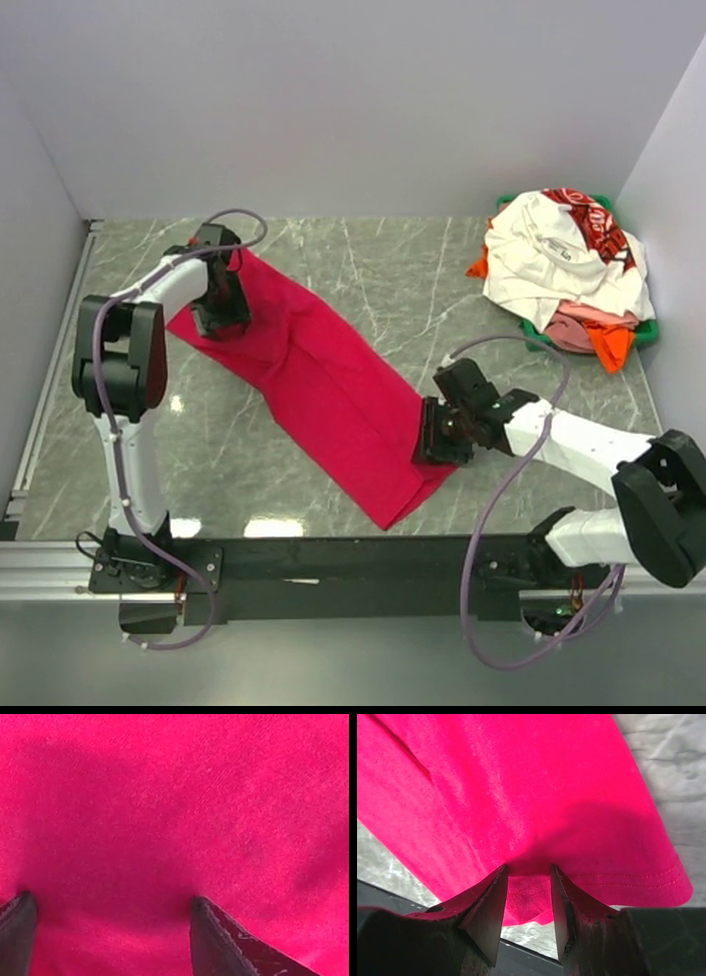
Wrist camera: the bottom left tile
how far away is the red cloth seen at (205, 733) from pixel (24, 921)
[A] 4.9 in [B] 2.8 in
B
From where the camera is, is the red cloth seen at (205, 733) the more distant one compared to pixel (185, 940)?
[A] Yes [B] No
B
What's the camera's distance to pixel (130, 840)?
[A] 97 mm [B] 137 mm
B
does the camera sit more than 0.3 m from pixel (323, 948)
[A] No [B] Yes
A
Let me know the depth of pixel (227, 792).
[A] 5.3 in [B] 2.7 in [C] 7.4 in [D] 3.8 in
A
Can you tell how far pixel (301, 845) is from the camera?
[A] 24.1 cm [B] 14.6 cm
B
